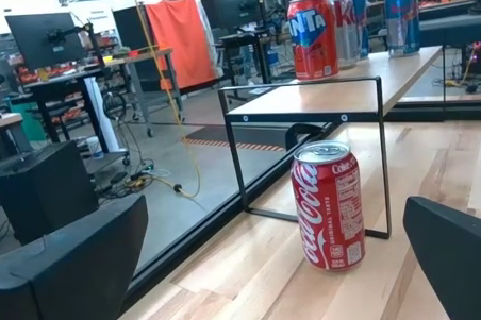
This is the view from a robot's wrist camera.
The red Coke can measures 2.5 inches across.
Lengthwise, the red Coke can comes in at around 5.1 inches.
